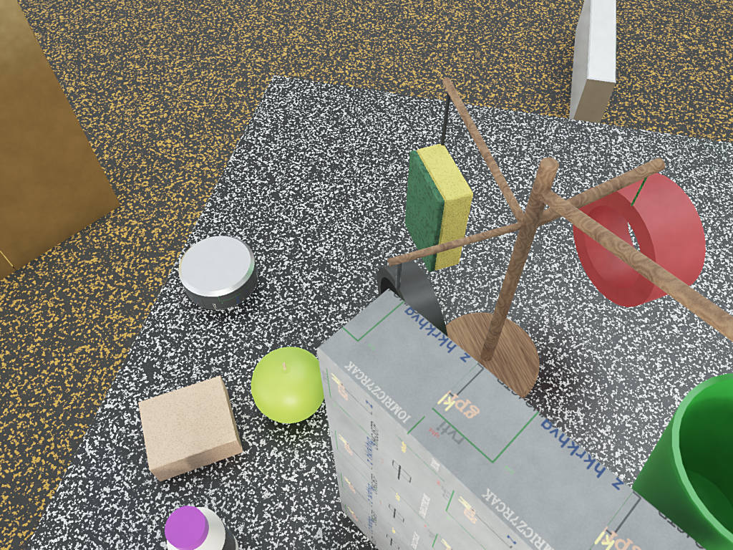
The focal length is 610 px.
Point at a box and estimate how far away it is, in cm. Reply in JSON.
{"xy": [189, 428], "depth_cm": 56.7}
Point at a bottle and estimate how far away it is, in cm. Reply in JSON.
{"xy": [197, 531], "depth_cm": 45.2}
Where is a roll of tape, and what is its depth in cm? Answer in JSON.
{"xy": [656, 233], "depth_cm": 48.1}
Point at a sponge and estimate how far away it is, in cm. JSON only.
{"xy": [437, 204], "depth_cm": 54.5}
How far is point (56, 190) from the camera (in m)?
1.66
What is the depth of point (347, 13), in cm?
244.9
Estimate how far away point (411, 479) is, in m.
0.32
